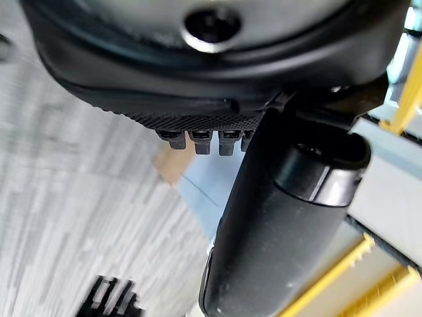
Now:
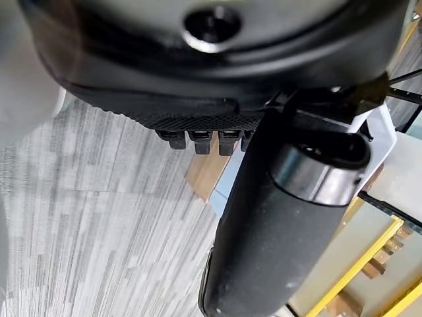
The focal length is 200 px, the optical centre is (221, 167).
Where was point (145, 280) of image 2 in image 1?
[100, 263]
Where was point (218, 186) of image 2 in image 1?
[186, 172]
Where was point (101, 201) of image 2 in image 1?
[59, 180]
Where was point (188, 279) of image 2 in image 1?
[145, 262]
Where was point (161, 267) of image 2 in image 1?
[119, 251]
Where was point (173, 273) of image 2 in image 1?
[130, 256]
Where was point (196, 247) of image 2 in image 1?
[156, 231]
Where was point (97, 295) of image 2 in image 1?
[46, 279]
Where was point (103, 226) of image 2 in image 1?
[58, 207]
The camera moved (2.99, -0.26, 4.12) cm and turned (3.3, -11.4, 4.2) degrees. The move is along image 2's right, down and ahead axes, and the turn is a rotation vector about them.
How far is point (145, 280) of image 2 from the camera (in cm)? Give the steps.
In image 1: (100, 263)
Lens distortion: small
Without the rotation = (100, 263) rotated by (-3.3, 11.4, -4.2) degrees = (153, 275)
Parallax in x = 153 − 145 = 8 px, too small to triangulate
Depth by eye ≈ 102.7 cm
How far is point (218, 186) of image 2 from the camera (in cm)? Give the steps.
In image 1: (186, 172)
Lens distortion: small
Without the rotation = (186, 172) rotated by (-3.3, 11.4, -4.2) degrees = (227, 185)
Parallax in x = 227 − 218 = 9 px, too small to triangulate
Depth by eye ≈ 68.6 cm
